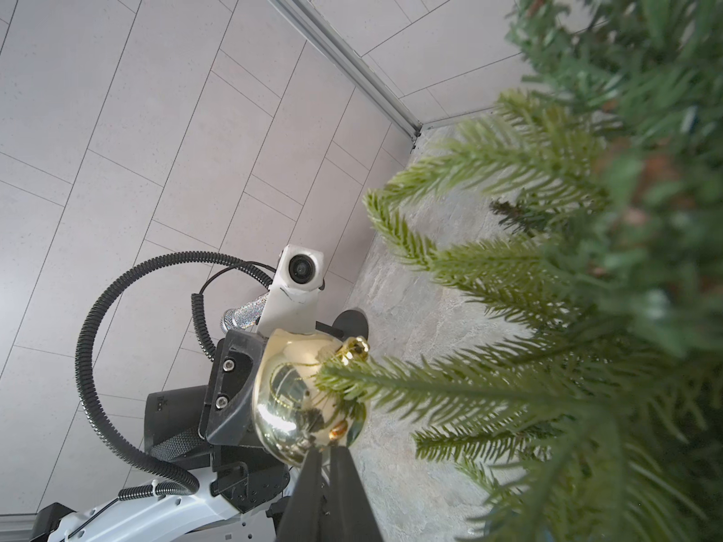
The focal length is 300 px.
farthest of the spot at pixel <302, 521> and the spot at pixel <203, 141> - the spot at pixel <203, 141>
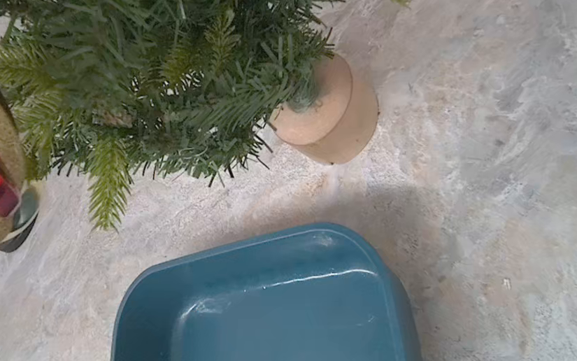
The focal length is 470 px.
farthest of the spot at pixel <112, 221> and the spot at pixel <447, 163> - the spot at pixel <447, 163>
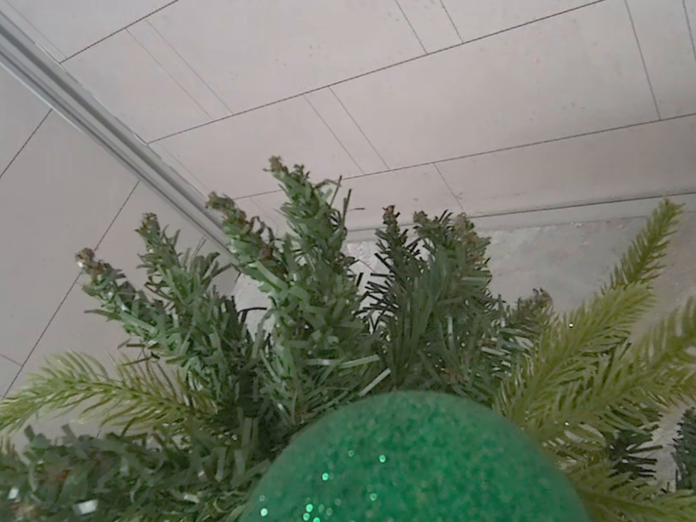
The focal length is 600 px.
farthest of the spot at pixel <545, 11> and the spot at pixel <517, 438> - the spot at pixel <545, 11>
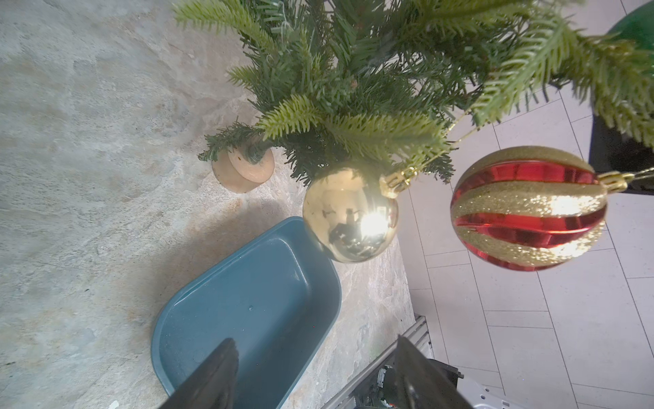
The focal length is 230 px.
farthest of the spot at pixel <251, 145> and the spot at pixel <135, 396> - the spot at pixel <251, 145>
